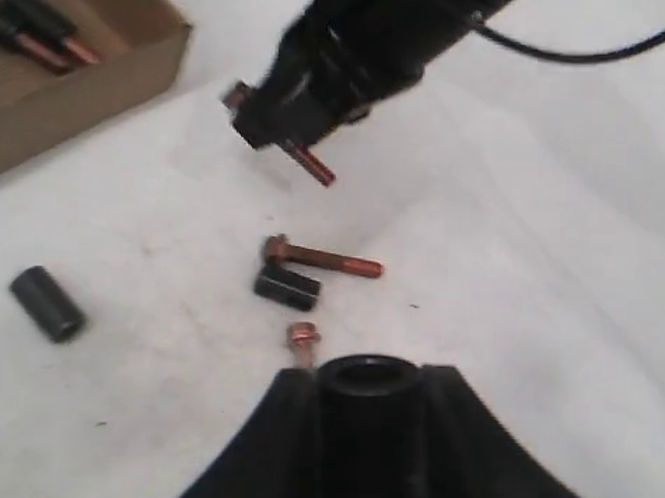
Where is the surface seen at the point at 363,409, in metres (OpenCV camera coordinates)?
(0.005, 0.023, 0.102)

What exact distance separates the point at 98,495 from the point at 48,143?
181 mm

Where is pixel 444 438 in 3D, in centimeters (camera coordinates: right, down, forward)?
(1.5, 2.5, 9.2)

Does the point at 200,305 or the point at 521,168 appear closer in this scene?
the point at 200,305

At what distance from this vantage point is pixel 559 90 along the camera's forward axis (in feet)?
1.886

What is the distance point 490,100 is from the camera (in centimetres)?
53.7

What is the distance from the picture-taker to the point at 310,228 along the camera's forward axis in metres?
0.415

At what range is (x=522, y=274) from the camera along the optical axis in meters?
0.461

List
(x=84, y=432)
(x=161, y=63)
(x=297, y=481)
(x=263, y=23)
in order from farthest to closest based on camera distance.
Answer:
(x=263, y=23) → (x=161, y=63) → (x=84, y=432) → (x=297, y=481)

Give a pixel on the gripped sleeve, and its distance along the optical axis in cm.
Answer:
(371, 481), 10.4 cm

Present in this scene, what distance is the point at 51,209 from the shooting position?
0.359m

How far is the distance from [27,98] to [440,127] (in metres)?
0.284

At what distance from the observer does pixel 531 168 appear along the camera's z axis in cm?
51.5

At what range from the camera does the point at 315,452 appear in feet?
0.359

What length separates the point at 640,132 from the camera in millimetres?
588

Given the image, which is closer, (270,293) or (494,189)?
(270,293)

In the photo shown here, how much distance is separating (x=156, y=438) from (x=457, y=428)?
258 mm

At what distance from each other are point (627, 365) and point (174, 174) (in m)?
0.315
